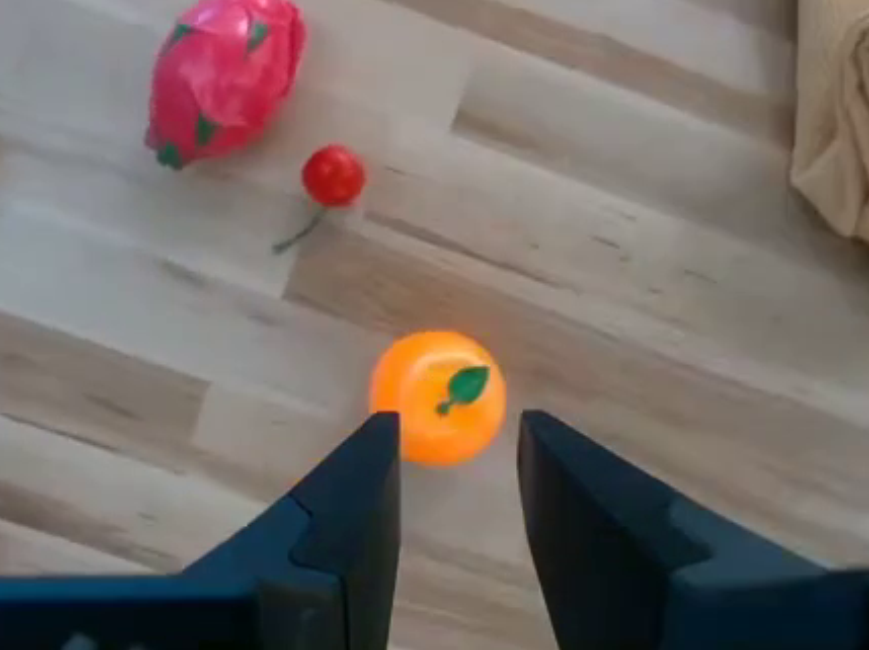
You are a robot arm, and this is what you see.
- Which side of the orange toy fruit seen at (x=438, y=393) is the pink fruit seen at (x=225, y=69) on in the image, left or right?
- Left
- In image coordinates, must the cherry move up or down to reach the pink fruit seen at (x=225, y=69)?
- Up
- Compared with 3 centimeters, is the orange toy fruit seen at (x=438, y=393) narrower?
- No
